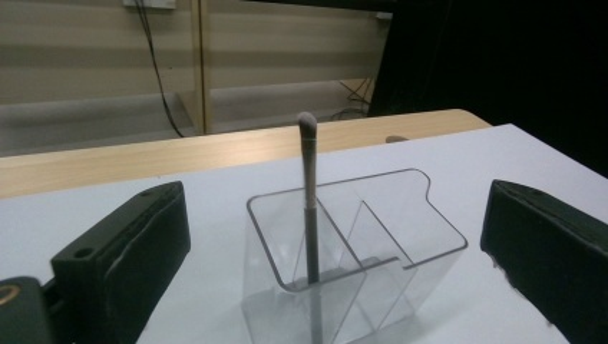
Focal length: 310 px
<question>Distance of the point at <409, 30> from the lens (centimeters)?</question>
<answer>around 125.6 centimeters</answer>
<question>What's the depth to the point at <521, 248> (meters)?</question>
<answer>around 0.079 meters</answer>
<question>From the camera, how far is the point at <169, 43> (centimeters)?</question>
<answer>around 121.6 centimeters</answer>
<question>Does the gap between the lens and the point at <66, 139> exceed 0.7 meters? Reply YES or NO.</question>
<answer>YES</answer>
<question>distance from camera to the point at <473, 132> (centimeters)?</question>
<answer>around 51.3 centimeters</answer>
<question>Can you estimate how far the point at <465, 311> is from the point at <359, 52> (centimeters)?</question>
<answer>around 165.6 centimeters</answer>
